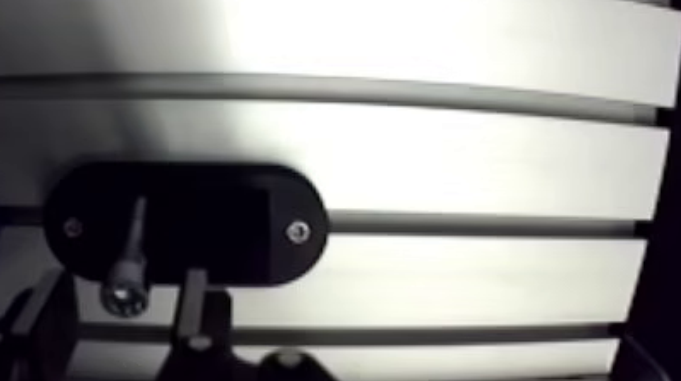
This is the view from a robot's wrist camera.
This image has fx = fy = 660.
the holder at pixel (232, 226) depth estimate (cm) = 22.1
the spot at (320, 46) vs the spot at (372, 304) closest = spot at (320, 46)
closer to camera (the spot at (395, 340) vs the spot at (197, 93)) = spot at (197, 93)
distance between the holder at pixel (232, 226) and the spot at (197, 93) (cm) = 5.0
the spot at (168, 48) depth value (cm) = 21.6
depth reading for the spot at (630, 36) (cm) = 23.9
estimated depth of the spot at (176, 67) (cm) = 21.8
